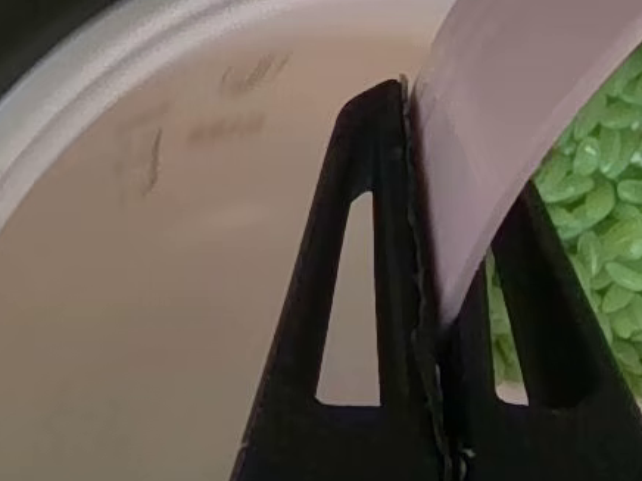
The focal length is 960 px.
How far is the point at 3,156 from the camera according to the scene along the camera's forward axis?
0.524ft

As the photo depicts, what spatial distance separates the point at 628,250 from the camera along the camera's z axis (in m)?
0.152

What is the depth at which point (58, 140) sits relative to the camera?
6.49 inches

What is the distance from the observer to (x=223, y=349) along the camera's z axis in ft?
0.903

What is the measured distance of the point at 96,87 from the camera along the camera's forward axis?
0.169 metres
